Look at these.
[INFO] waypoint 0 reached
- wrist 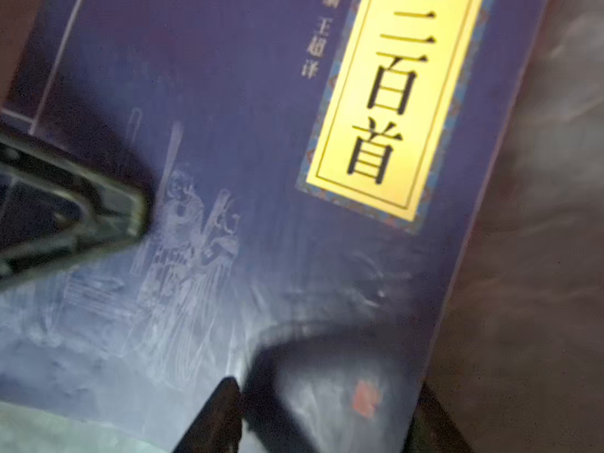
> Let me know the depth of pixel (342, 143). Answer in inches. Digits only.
3.7
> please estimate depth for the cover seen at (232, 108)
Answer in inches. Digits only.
4.1
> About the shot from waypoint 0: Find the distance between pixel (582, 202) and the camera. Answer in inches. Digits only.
3.4
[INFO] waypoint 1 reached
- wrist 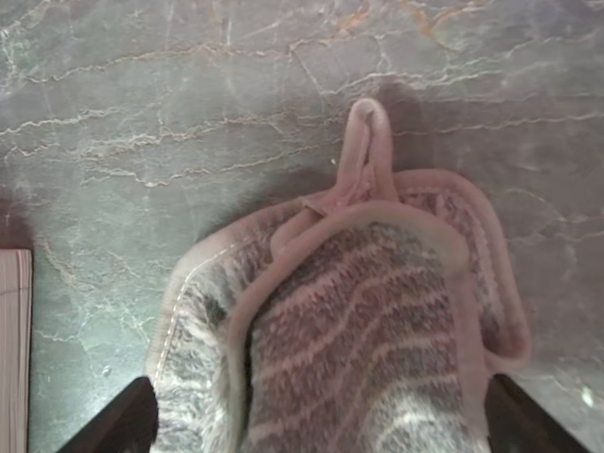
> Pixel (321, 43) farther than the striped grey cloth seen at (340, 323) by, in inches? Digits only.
1.1
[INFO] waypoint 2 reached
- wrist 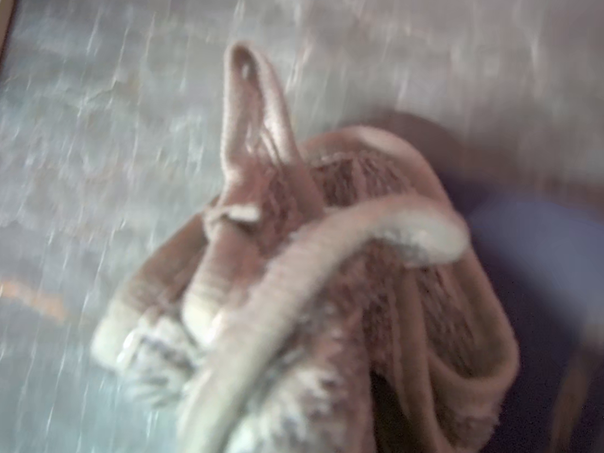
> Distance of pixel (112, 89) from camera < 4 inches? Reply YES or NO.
NO
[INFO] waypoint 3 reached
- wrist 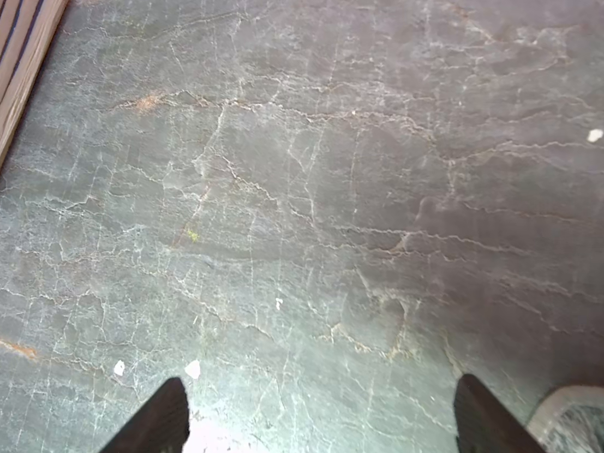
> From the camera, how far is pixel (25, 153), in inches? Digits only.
11.3
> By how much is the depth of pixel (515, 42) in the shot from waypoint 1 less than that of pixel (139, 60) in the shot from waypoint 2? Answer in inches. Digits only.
0.9
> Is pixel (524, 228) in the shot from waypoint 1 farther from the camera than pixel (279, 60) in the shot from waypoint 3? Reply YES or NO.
NO
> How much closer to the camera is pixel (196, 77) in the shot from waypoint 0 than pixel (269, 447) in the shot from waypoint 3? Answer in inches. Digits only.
3.6
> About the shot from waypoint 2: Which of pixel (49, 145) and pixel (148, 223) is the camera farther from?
pixel (49, 145)
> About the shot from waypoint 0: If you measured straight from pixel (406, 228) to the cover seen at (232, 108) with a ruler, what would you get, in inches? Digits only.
2.3
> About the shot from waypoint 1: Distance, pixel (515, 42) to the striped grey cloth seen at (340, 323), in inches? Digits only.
4.7
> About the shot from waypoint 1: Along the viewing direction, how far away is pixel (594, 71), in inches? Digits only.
5.1
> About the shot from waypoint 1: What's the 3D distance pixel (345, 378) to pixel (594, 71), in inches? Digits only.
5.5
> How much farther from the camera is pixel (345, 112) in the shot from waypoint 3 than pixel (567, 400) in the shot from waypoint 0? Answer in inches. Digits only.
5.0
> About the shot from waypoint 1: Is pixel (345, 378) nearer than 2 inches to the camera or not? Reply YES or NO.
NO
